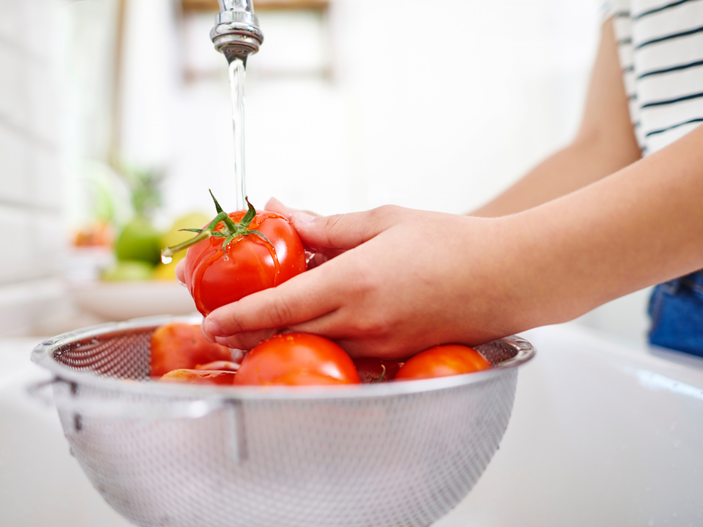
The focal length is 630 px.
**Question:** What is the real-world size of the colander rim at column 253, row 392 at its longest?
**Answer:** About 9.6 in

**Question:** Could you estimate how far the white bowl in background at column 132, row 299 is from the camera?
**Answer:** About 34.3 in

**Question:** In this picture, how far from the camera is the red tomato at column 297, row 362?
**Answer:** About 14.0 in

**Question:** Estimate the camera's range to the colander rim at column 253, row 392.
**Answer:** About 11.8 in

